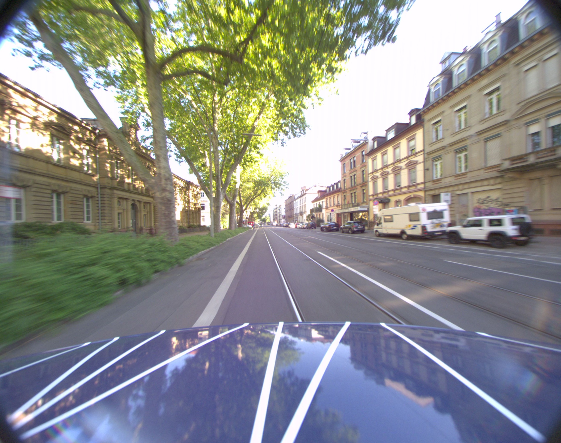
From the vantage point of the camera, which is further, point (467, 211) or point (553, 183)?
point (467, 211)

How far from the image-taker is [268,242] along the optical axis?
1700 cm

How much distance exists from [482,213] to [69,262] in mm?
24070

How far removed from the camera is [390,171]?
27.0m

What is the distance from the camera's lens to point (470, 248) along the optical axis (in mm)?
11424

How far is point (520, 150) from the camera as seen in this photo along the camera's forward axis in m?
13.4

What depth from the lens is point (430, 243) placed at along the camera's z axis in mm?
14264

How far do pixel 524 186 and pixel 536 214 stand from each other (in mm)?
2010

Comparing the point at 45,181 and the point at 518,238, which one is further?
the point at 45,181

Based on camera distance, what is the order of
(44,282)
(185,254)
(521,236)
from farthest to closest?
(521,236) > (185,254) > (44,282)

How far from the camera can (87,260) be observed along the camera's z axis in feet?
14.0

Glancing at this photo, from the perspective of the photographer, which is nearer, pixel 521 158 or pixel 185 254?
pixel 185 254

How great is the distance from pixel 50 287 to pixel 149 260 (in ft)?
8.57

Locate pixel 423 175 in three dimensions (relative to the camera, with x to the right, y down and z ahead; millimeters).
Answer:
(15592, -5277, 21647)

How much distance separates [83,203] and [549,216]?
3413 centimetres

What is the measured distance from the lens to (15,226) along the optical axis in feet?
36.0

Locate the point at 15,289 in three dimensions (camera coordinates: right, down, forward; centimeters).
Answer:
(-401, 100, 298)

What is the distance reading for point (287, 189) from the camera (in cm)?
4643

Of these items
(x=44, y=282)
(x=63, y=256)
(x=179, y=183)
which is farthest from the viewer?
(x=179, y=183)

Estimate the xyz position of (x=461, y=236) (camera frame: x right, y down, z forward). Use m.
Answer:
(10.95, 0.80, 11.97)

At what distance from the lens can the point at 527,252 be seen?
31.5 feet

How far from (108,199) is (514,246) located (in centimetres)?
3003

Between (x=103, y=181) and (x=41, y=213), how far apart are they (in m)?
5.84
